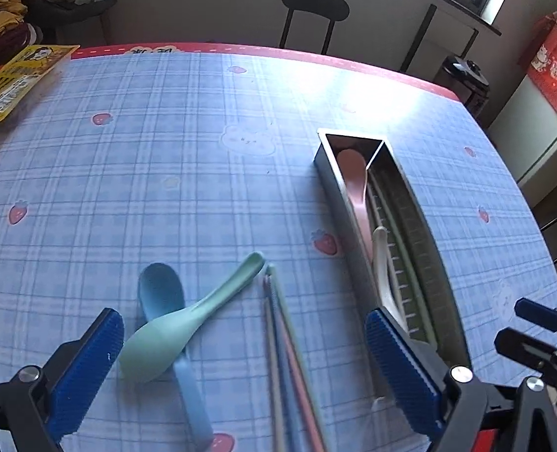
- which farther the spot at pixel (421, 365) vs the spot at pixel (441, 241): the spot at pixel (441, 241)
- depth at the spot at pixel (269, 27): 1062 mm
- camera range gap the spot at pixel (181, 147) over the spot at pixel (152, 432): 148 mm
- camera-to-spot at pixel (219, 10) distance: 953 mm
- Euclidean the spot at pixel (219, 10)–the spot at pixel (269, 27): 222 mm
